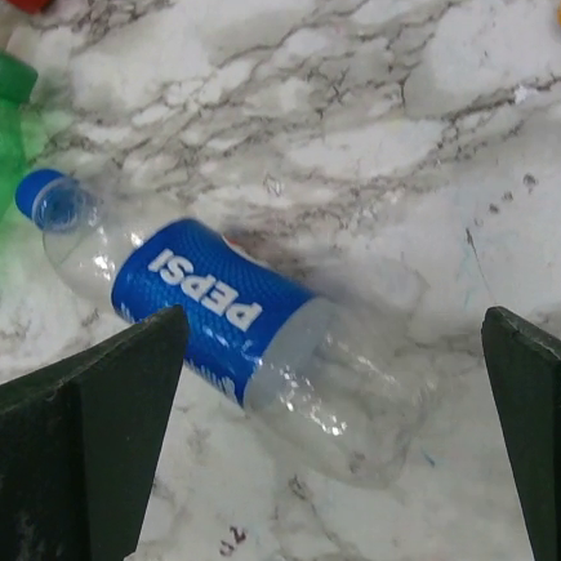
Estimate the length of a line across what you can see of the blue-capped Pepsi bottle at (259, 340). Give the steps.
Actual span ≈ 23.0 cm
Edges: (16, 199), (414, 431)
Span in pixels = √((414 − 16)² + (431 − 199)²) = 461 px
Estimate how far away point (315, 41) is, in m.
0.246
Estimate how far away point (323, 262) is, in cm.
24.6
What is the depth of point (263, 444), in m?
0.258
